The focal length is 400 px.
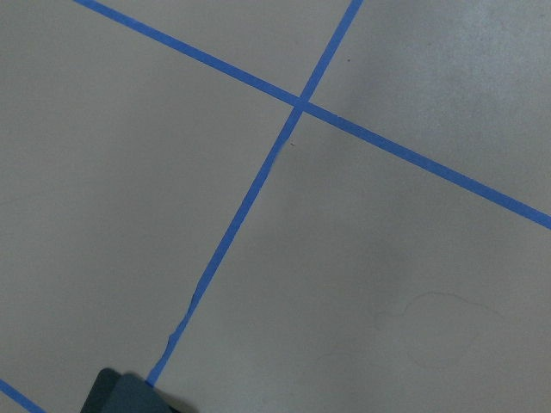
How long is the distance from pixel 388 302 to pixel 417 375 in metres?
0.067

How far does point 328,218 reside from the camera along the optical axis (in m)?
0.369

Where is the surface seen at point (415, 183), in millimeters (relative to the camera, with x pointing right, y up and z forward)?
(126, 19, 359)

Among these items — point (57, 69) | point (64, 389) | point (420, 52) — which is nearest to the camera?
point (420, 52)

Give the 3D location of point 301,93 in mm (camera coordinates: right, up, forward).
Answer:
(25, 107, 381)

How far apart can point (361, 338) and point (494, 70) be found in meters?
0.269

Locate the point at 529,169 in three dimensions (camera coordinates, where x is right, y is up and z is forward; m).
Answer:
(0.221, 0.031, 0.344)

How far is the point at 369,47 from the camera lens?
37.4cm

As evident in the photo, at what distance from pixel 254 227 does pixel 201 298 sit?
0.085 meters

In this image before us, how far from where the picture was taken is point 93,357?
39.7cm

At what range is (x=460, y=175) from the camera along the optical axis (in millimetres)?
353

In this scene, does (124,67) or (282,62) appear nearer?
(282,62)

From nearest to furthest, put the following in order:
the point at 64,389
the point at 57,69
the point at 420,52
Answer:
the point at 420,52 < the point at 64,389 < the point at 57,69

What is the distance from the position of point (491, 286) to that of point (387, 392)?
12.9 centimetres

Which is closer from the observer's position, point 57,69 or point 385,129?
point 385,129

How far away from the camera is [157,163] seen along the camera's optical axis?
1.313 ft

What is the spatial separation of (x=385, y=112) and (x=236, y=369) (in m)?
0.278

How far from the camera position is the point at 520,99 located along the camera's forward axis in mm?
349

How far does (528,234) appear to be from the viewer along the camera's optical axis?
1.117ft

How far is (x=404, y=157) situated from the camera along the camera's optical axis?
1.186 ft

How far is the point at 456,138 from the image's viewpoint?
35.5cm

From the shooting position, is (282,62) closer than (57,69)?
Yes

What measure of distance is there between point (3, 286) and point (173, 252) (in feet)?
0.638
